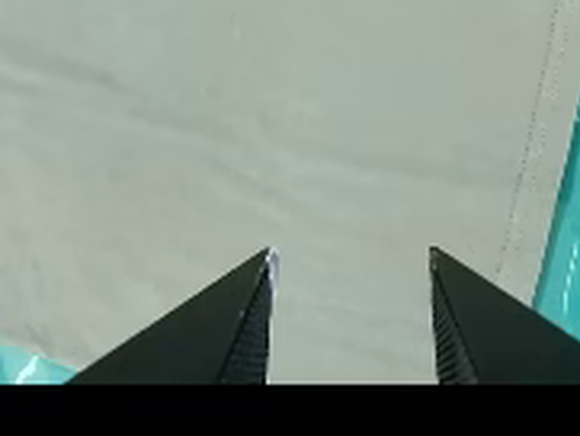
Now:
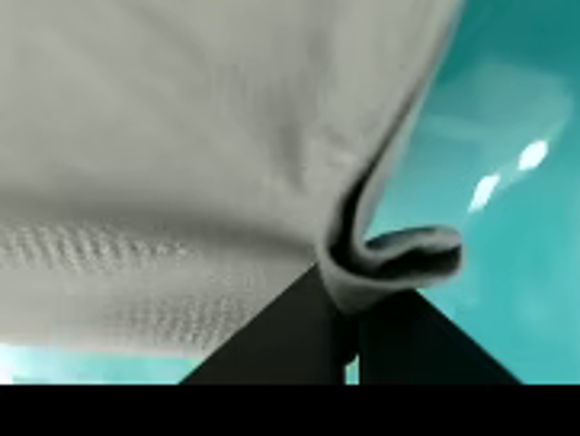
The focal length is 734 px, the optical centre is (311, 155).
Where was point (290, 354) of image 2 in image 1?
on the gripper
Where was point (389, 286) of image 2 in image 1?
on the gripper
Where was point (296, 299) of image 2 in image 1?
on the gripper
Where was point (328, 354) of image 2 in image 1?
on the gripper
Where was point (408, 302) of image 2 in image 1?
on the gripper
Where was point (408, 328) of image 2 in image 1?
on the gripper
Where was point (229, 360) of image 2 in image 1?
on the gripper
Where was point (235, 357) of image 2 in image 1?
on the gripper
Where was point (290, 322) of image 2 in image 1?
on the gripper
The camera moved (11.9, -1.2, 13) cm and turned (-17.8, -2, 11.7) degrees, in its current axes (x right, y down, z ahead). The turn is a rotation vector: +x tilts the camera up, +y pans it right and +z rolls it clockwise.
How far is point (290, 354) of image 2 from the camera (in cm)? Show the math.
Match in image 1: it moves with the camera, so can't triangulate
Depth by eye ~ 11.4 cm
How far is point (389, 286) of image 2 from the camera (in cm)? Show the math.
Match in image 1: it moves with the camera, so can't triangulate
Depth by eye ~ 14.4 cm
